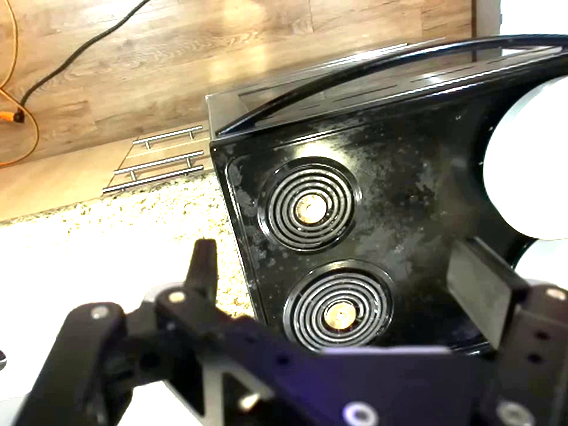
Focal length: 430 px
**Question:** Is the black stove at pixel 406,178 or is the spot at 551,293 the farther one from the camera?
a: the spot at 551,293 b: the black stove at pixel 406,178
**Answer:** b: the black stove at pixel 406,178

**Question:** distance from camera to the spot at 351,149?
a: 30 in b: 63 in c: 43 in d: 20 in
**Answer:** a: 30 in

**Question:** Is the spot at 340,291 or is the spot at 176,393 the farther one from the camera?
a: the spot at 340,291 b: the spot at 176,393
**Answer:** a: the spot at 340,291

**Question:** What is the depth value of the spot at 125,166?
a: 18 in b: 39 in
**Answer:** b: 39 in

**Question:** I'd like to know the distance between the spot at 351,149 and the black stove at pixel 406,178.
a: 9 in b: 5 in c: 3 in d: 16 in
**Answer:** b: 5 in

